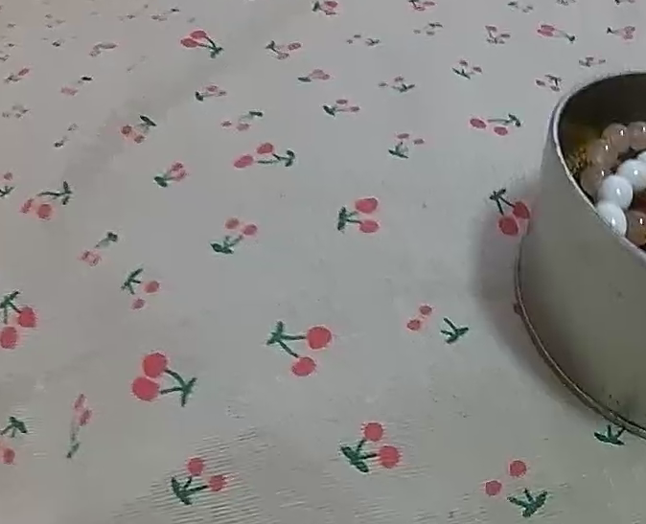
> Give a pixel on a cherry-print cloth, and its distance along the optical axis in mm.
(265, 387), 137 mm
